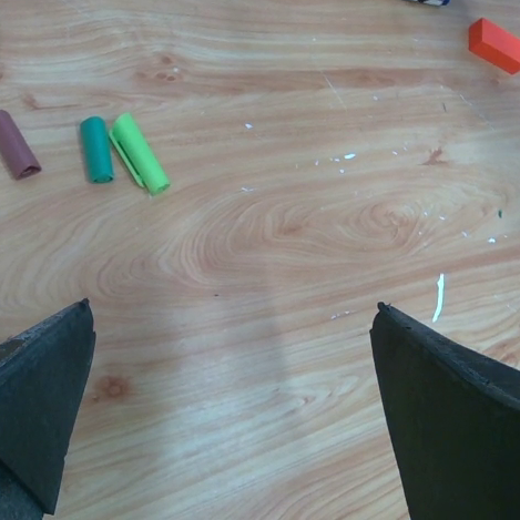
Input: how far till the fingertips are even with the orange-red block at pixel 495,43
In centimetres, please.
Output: 28.8 centimetres.
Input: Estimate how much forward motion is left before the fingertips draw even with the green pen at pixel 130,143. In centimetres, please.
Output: 11.2 centimetres.
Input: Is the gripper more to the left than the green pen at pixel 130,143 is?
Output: No.
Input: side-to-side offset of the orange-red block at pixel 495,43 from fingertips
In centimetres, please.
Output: 20.3 centimetres right.
